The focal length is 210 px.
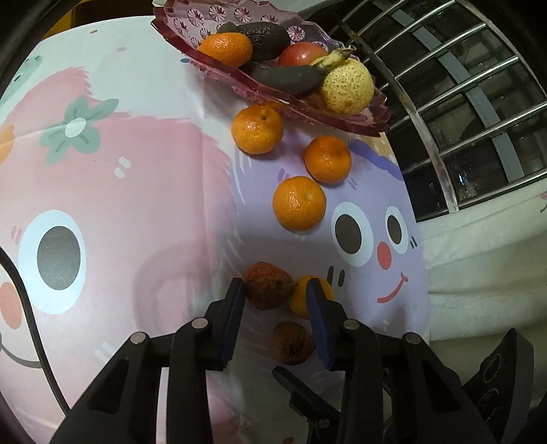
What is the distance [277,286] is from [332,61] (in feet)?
0.575

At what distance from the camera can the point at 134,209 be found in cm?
11.5

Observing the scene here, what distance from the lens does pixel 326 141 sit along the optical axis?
169 mm

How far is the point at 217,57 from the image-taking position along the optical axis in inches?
4.63

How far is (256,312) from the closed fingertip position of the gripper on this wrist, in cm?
2.5

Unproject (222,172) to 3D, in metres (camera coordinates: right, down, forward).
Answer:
(-0.038, -0.045, 0.151)

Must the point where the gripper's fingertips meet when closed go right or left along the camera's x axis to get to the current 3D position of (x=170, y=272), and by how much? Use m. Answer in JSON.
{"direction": "left", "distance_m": 0.063}

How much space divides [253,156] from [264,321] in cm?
12.9

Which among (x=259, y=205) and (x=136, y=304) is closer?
(x=136, y=304)

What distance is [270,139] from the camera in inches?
5.80

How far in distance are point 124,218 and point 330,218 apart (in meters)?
0.170

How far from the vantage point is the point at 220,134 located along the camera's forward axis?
0.158m

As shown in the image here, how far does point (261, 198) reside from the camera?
6.35 inches

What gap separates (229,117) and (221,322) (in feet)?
0.542

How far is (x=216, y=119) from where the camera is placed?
0.159m

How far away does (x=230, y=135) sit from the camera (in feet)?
0.531

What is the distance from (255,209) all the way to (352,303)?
125mm

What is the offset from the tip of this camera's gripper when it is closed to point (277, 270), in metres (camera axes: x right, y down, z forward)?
(0.004, -0.011, 0.000)

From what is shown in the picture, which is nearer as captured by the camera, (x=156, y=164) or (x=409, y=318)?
(x=156, y=164)

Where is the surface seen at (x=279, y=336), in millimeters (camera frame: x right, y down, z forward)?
(5, 67, 123)

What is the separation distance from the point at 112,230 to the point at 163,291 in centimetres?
5.2

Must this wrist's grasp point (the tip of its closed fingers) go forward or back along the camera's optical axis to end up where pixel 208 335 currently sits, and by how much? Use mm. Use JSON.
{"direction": "back", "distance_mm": 56}

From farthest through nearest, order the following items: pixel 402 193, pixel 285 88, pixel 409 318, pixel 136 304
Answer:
pixel 402 193, pixel 409 318, pixel 285 88, pixel 136 304

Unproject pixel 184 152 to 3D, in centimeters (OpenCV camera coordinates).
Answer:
(-6.6, -5.9, 13.9)

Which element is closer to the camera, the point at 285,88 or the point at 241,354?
the point at 241,354

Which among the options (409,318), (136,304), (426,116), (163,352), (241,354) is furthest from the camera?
(426,116)

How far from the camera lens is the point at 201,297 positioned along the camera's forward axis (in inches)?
4.87
